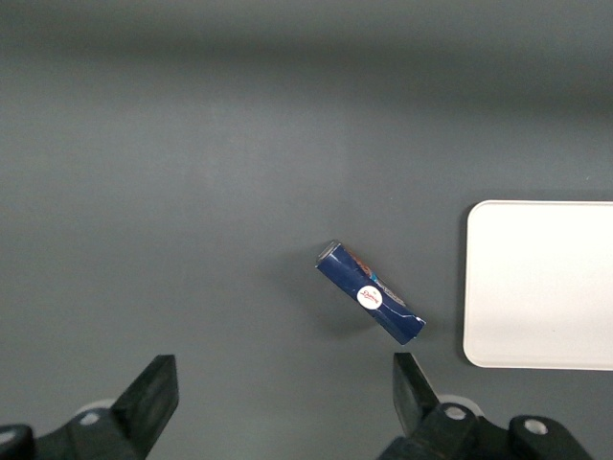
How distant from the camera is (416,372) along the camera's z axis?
0.128m

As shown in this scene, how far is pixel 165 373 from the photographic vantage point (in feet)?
0.458

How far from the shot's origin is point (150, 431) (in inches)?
4.98

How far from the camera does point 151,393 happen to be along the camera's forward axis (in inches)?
5.01

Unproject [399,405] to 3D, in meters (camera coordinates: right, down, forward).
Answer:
(0.034, 0.063, 0.137)

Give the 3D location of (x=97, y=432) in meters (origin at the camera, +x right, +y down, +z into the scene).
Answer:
(-0.056, 0.052, 0.097)

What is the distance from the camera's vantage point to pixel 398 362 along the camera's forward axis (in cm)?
13.7

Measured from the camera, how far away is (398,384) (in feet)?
0.448

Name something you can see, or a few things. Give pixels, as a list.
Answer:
- cookie box (371, 304)
- tray (541, 287)

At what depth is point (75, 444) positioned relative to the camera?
9.3 centimetres

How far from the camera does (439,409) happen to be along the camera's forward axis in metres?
0.105
